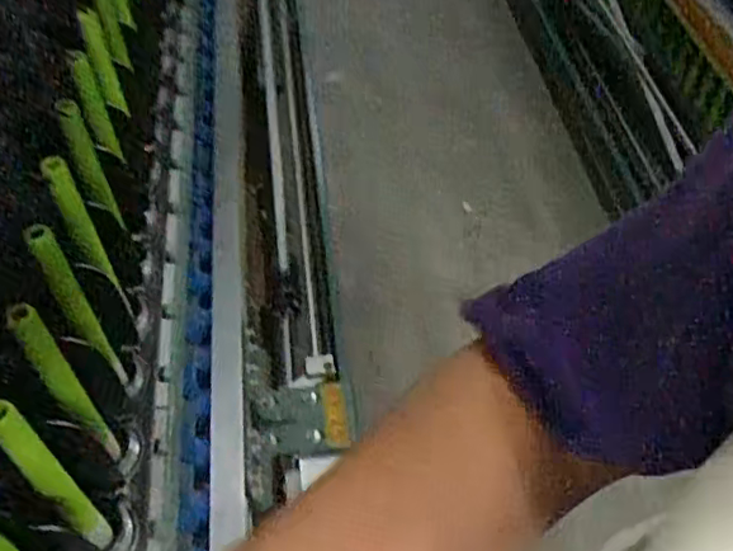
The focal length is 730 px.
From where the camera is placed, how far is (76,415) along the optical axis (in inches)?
21.80

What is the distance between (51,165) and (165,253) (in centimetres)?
23.7

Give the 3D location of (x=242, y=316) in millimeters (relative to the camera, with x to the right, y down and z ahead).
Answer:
(-204, 68, 1201)

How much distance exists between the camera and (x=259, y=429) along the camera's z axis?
3.409 feet

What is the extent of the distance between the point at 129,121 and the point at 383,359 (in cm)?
91.6

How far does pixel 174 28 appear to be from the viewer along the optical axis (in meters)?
1.104

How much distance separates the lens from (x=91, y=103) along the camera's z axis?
0.702 m

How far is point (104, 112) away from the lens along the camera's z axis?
2.383ft

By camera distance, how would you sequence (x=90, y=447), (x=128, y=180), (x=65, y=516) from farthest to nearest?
(x=128, y=180) → (x=90, y=447) → (x=65, y=516)

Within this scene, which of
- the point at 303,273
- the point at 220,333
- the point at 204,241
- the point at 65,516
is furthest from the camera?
the point at 303,273

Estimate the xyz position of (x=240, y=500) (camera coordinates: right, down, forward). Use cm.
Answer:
(-16.3, 29.1, 94.4)

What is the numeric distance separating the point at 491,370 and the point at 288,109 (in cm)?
156.1

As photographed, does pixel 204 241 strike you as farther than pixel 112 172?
Yes

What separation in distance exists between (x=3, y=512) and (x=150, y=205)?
15.93 inches

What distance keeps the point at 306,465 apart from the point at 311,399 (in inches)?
4.55

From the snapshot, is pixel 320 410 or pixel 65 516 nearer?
pixel 65 516

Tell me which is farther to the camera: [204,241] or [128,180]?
[204,241]

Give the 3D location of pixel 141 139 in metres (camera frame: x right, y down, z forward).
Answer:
(-0.262, -0.159, 0.849)

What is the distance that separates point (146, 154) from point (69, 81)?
0.645ft

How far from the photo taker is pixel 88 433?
564mm

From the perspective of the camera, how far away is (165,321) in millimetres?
715

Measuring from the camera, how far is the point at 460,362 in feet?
0.999

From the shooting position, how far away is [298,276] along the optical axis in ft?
5.505
